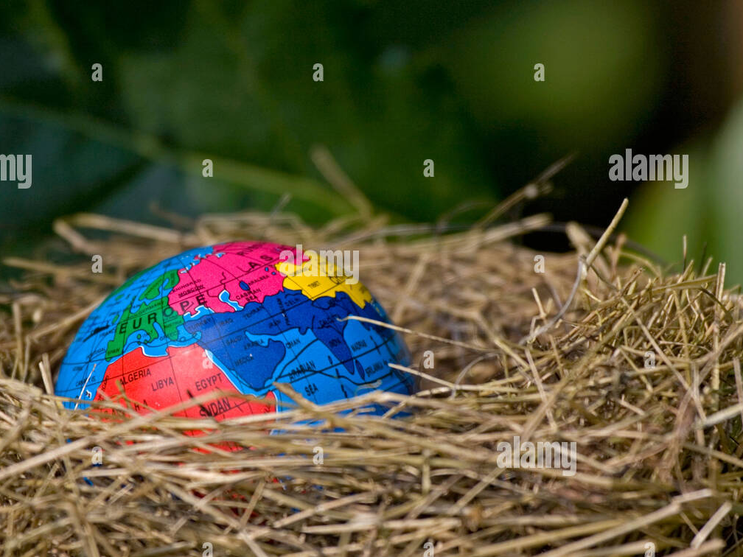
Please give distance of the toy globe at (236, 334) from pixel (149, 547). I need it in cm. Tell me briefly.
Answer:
The real-world distance between the toy globe at (236, 334) and pixel (149, 547) is approximately 4.7 cm.
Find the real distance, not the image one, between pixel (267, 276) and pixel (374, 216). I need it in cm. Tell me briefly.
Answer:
As the crow flies, pixel (267, 276) to pixel (374, 216) is 11.3 cm.
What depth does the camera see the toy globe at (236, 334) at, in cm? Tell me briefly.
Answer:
The z-distance from the camera to the toy globe at (236, 334) is 25.4 cm.
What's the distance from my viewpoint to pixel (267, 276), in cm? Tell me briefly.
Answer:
From the lens, pixel (267, 276) is about 26.6 cm away.
